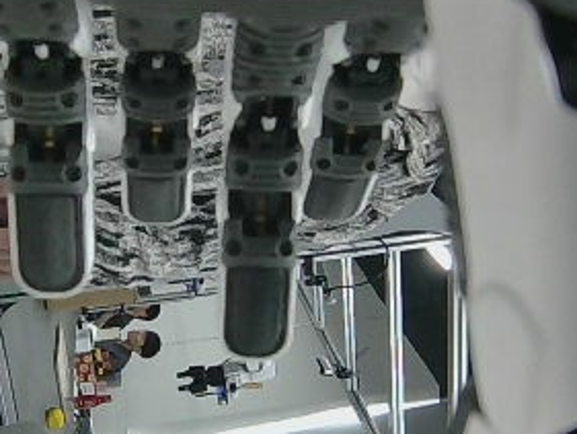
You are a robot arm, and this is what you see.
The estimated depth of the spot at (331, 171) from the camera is two hundred fifteen millimetres.
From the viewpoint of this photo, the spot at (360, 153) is two hundred thirteen millimetres away.
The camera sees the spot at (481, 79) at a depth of eighty millimetres.
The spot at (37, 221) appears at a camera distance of two hundred one millimetres.
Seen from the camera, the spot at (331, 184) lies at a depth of two hundred eighteen millimetres.
